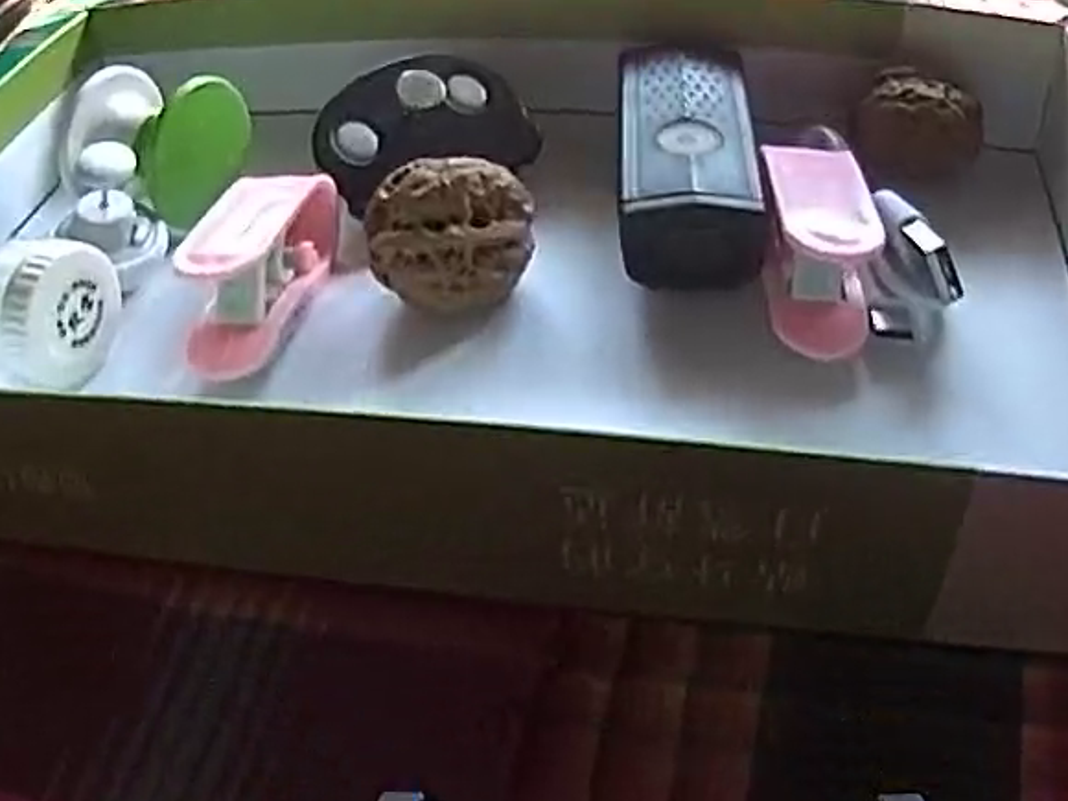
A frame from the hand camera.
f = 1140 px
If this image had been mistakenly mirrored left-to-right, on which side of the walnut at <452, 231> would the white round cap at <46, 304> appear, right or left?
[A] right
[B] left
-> [A] right
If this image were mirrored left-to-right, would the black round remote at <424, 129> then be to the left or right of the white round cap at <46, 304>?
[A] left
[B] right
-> [A] left
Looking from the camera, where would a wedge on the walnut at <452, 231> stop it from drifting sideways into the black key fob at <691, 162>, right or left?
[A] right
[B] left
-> [A] right
